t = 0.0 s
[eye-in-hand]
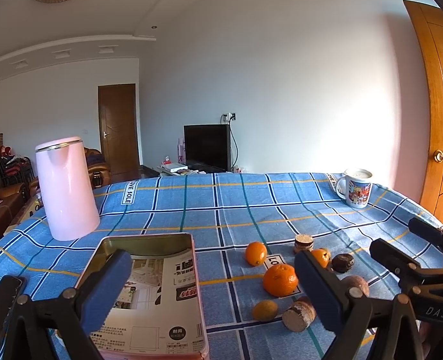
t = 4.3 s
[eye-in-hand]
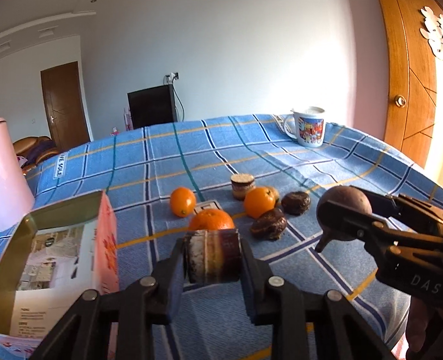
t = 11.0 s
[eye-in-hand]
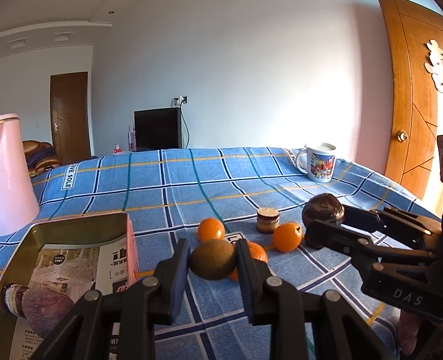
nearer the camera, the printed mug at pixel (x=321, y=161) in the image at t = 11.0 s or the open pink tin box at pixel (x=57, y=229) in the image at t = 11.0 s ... open pink tin box
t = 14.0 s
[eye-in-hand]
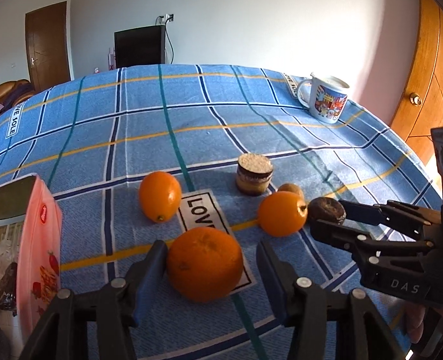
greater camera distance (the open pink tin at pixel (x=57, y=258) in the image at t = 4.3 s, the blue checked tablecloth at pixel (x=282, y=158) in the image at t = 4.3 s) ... blue checked tablecloth
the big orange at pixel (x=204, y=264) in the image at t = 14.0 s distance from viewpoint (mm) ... 93
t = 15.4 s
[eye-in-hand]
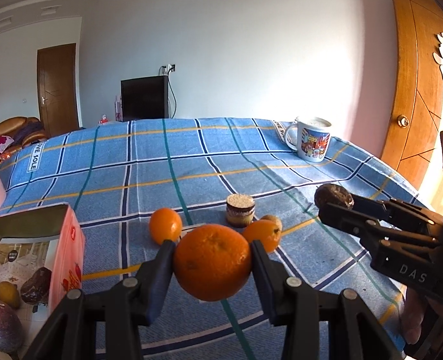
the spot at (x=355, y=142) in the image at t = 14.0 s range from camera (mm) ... 336
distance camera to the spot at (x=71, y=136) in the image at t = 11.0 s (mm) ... 3168
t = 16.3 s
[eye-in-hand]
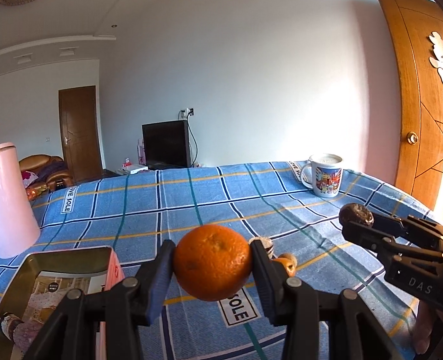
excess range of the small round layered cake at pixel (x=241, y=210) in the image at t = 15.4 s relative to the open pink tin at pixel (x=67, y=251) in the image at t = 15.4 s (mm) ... 94
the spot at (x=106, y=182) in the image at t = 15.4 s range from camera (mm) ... 284
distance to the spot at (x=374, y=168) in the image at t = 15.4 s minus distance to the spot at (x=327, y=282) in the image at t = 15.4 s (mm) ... 197
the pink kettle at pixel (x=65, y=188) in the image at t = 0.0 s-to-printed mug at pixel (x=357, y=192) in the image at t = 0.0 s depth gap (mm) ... 150
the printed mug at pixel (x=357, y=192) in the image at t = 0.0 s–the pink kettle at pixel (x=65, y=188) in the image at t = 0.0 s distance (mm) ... 715
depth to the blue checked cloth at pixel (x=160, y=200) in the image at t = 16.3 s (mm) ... 411
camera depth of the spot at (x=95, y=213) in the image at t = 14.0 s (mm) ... 141
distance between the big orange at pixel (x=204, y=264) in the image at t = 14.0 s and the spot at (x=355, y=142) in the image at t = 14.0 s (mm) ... 397
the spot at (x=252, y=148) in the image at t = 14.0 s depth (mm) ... 242
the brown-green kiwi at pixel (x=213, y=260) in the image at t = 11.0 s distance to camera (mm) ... 100
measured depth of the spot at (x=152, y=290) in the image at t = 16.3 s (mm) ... 68
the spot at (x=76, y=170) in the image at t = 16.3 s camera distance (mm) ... 3351
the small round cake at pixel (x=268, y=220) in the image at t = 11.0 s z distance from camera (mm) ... 262
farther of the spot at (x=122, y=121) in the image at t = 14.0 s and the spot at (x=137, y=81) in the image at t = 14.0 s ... spot at (x=137, y=81) in the image at t = 14.0 s
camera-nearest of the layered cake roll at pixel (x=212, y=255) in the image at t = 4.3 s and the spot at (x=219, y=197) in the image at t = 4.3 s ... layered cake roll at pixel (x=212, y=255) in the image at t = 4.3 s
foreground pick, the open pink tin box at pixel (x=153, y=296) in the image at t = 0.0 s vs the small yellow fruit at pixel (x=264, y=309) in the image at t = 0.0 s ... small yellow fruit
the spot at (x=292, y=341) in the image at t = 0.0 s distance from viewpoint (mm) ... 145
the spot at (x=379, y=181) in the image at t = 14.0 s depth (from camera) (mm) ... 248
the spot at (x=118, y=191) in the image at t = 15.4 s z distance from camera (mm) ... 264
